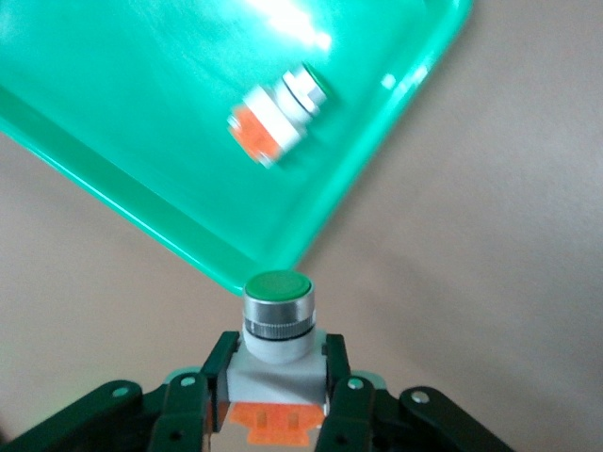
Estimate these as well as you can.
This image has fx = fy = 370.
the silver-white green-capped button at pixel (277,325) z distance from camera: 13.1 cm
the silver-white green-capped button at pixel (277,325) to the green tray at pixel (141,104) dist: 22.0 cm
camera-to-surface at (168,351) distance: 35.0 cm
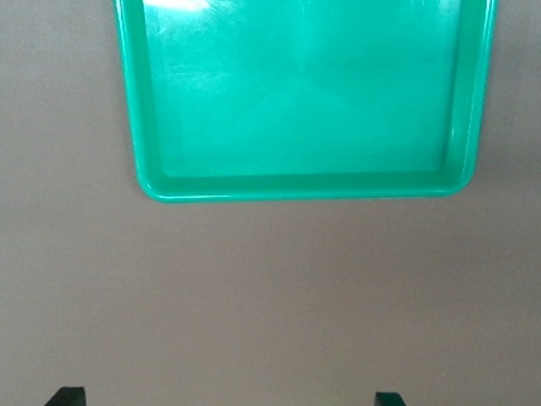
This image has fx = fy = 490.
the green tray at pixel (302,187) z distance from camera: 50.7 cm
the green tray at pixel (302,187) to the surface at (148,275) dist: 20.7 cm
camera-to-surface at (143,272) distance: 55.8 cm
